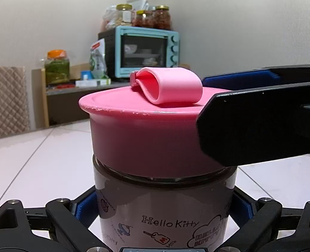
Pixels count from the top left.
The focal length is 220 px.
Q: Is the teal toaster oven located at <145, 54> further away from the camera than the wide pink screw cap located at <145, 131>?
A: yes
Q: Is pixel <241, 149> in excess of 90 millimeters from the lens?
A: no
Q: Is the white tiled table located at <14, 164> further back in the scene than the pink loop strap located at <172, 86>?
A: yes
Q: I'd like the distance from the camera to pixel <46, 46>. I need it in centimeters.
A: around 114.3 centimeters
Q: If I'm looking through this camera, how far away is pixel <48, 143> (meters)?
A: around 0.455 meters
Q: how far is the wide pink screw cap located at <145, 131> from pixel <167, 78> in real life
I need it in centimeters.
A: around 2.9 centimeters
